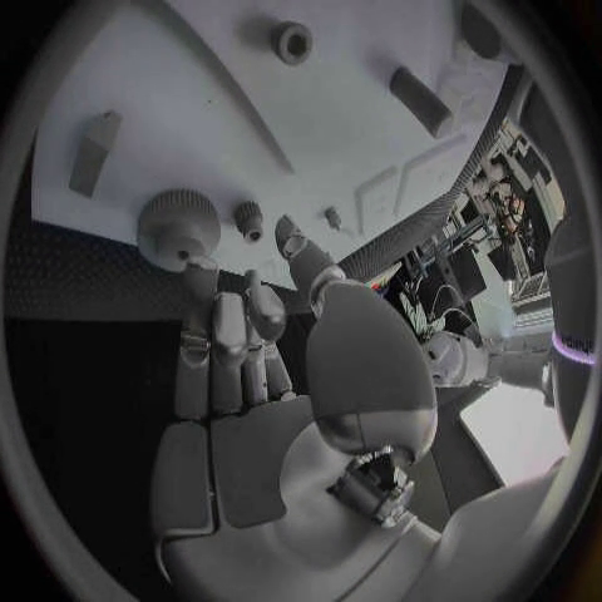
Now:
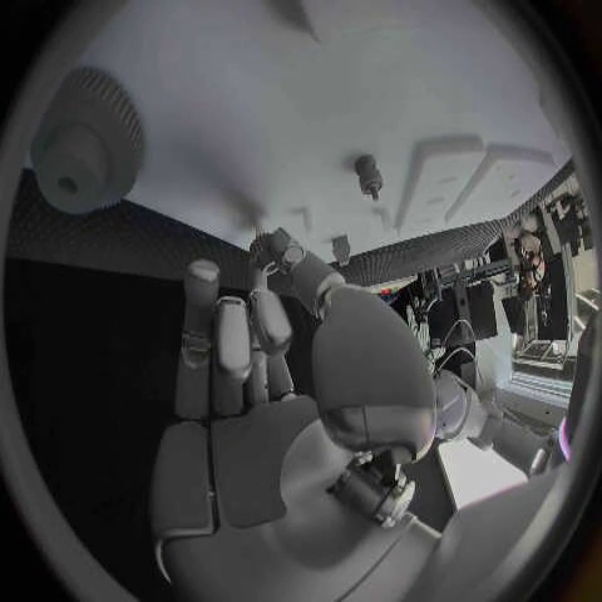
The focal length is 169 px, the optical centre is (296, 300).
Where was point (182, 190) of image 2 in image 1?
[231, 248]
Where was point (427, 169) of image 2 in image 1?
[368, 198]
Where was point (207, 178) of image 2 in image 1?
[247, 239]
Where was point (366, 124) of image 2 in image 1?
[329, 192]
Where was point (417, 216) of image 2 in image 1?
[373, 221]
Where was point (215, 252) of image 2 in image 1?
[240, 286]
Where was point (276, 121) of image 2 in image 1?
[285, 206]
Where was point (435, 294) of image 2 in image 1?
[420, 272]
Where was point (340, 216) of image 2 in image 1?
[322, 240]
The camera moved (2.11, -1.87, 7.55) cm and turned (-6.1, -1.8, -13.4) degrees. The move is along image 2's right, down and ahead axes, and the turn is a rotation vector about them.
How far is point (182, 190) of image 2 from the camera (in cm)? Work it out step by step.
Same point in image 1: (231, 248)
Lens distortion: too large to triangulate
Estimated depth ≈ 7.8 cm
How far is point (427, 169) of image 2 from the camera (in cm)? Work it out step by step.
Same point in image 1: (368, 198)
Lens distortion: too large to triangulate
Estimated depth ≈ 7.8 cm
